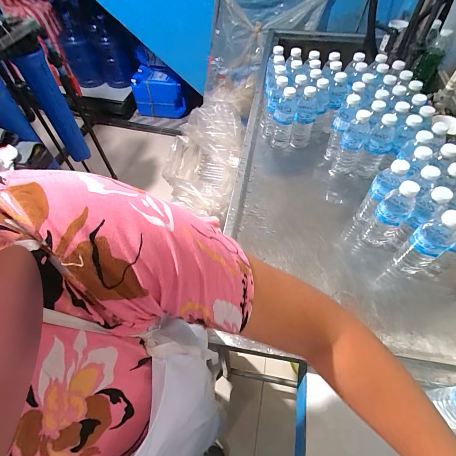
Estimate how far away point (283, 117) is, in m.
0.75
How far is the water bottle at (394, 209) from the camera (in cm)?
56.3
